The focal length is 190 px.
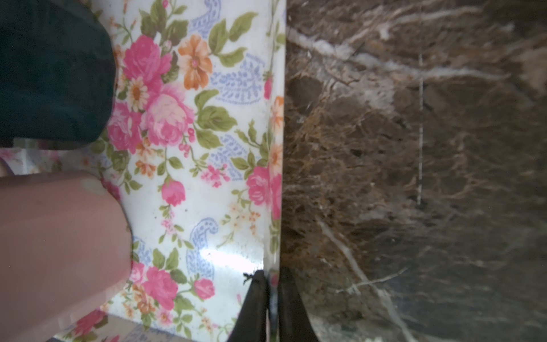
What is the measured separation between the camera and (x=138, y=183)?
117 millimetres

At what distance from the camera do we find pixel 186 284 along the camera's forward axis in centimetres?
11.4

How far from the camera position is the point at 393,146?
8.3 cm

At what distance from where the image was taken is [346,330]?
0.308 feet

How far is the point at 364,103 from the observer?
8.4 cm

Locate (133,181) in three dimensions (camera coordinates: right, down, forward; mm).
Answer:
(-86, 7, 117)

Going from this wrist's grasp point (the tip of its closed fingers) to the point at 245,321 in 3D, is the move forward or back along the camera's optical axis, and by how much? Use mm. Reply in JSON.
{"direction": "back", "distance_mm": 32}

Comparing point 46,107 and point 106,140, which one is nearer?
point 46,107

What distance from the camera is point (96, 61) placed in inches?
4.10

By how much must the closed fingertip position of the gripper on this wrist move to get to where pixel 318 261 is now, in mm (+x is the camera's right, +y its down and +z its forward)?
(23, -8, 0)

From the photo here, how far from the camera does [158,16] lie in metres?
0.104

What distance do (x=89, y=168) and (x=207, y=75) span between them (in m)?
0.101

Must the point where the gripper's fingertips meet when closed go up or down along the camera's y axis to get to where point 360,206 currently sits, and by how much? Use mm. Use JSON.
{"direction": "up", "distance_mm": 34}

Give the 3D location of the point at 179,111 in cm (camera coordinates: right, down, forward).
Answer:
(-5.2, -3.0, 10.6)

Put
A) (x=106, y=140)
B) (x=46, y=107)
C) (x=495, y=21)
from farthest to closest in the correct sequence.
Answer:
(x=106, y=140), (x=46, y=107), (x=495, y=21)

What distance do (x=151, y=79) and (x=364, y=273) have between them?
147 millimetres

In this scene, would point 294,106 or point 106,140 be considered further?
point 106,140

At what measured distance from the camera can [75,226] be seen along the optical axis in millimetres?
101

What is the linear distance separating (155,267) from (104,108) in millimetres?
95

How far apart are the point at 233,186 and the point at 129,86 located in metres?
0.084

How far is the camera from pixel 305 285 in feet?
0.320

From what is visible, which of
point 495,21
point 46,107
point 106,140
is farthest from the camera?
point 106,140

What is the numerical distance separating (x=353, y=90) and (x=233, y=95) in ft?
0.186

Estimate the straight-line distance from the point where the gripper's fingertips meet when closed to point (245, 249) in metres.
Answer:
0.019

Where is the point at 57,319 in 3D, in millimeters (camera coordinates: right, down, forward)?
(-102, 66, 90)

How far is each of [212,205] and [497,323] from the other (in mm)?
134
